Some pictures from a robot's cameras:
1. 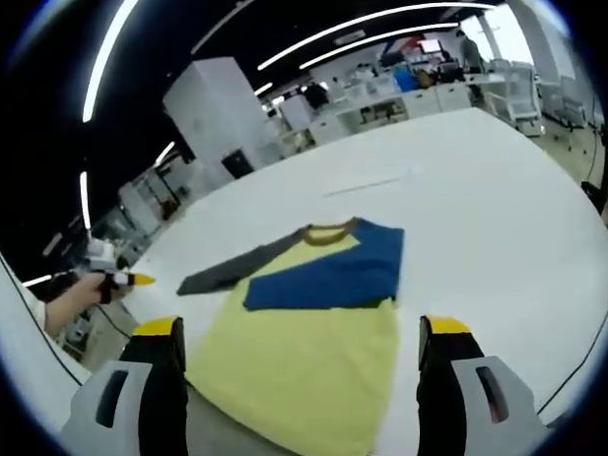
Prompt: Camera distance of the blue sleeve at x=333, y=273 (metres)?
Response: About 0.36m

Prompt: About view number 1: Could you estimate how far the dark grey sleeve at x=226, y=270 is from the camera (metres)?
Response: About 0.54m

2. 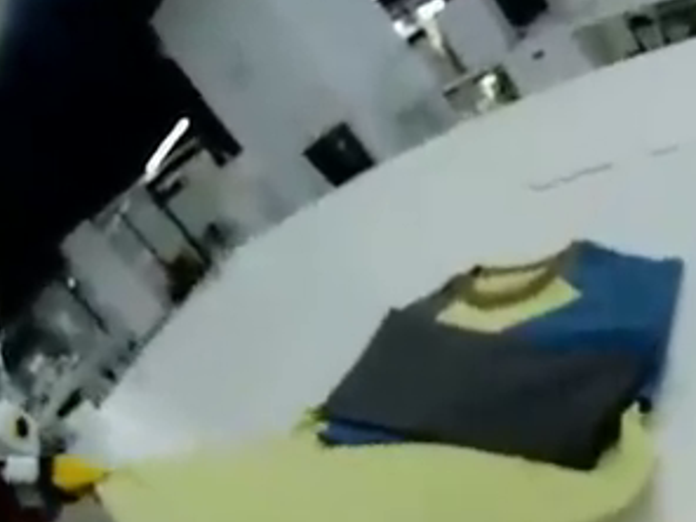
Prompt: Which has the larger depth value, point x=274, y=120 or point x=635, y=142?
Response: Point x=274, y=120

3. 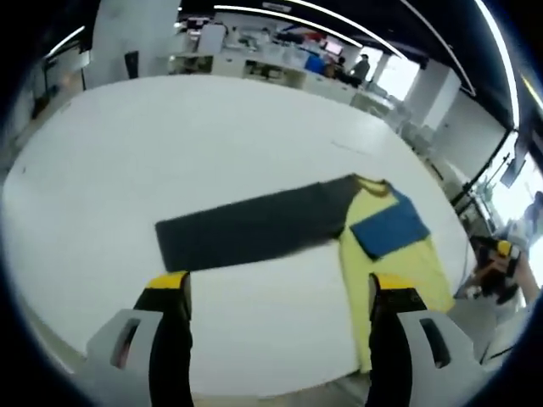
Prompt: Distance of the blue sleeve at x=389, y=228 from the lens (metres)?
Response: About 0.36m

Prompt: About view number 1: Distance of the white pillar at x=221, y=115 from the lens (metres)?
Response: About 2.52m

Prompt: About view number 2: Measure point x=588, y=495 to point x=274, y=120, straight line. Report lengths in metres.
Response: About 3.47m

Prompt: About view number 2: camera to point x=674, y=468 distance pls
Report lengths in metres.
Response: About 0.20m

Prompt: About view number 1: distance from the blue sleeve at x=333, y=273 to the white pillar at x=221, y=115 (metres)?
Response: About 3.01m

